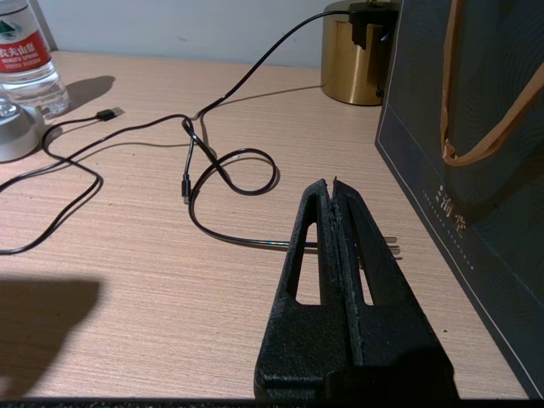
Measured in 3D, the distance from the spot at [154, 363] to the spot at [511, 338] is 9 inches.
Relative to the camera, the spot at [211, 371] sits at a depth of 10 inches.
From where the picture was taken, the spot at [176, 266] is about 12 inches away.
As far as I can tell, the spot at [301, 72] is 23 inches from the camera.
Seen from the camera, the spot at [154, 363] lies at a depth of 10 inches.
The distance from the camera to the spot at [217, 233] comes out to 13 inches.
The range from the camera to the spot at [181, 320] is 11 inches.
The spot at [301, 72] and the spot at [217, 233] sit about 14 inches from each other.
